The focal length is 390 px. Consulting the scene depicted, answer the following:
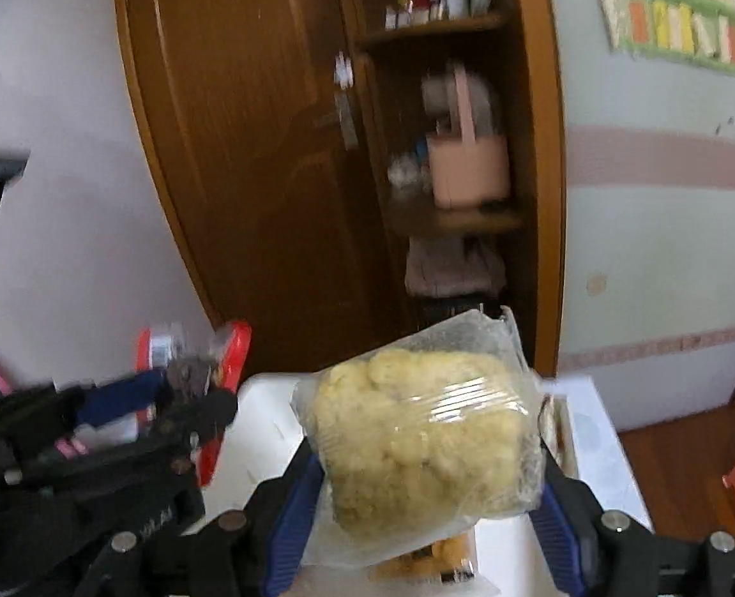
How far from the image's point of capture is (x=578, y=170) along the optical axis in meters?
0.622

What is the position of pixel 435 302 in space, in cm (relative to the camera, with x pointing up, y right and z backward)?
(-1.0, 18.9, -108.1)

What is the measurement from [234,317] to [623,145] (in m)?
1.567

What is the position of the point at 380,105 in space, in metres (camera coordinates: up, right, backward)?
(0.628, 0.023, -1.160)

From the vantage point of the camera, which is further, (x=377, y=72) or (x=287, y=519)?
(x=377, y=72)

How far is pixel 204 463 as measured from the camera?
0.161m

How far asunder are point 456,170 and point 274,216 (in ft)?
2.683

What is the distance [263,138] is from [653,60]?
3.886 ft

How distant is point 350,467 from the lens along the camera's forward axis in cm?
8.5

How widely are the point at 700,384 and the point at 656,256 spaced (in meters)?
0.548

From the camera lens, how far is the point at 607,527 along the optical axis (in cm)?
5.8

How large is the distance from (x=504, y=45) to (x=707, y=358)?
997 mm

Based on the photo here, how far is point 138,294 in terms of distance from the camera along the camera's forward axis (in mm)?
1238

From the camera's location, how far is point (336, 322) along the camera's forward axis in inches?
63.99

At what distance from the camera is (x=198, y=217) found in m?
1.444

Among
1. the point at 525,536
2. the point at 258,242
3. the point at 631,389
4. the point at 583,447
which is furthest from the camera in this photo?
the point at 258,242

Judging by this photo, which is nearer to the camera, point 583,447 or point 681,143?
point 583,447

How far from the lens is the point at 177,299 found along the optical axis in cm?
146.5

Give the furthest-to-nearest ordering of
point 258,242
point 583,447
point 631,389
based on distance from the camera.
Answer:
point 258,242, point 631,389, point 583,447

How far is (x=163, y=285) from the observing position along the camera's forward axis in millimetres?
1383

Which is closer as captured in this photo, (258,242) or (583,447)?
(583,447)

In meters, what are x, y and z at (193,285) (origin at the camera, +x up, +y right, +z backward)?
(0.070, -0.758, -1.574)

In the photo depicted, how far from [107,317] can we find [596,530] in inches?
53.44
